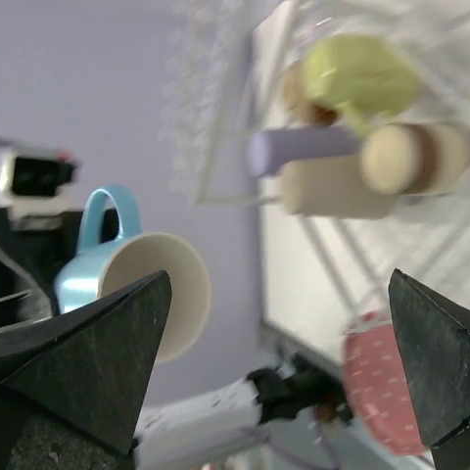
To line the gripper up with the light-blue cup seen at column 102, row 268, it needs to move 105 millimetres to the left.
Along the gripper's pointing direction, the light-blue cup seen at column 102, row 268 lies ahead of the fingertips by 44 millimetres.
